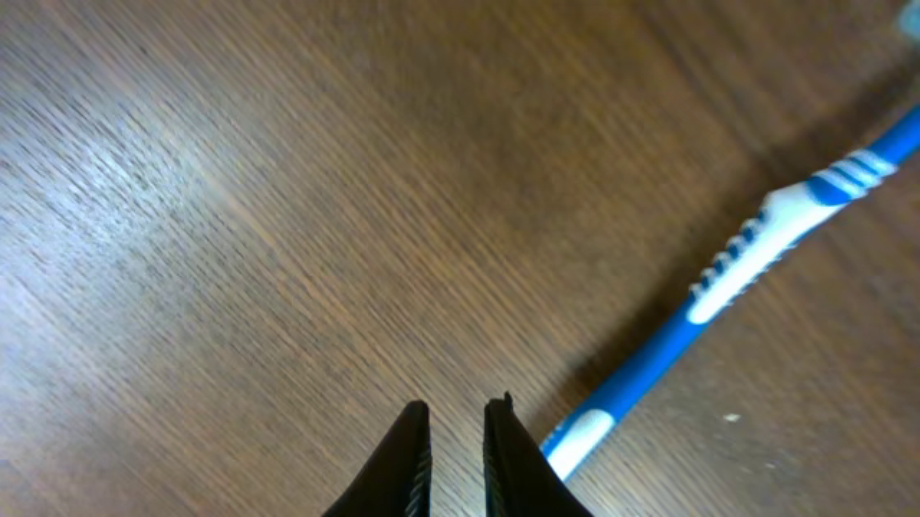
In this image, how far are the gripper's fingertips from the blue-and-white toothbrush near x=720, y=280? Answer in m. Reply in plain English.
The fingertips are 0.069 metres from the blue-and-white toothbrush near x=720, y=280.
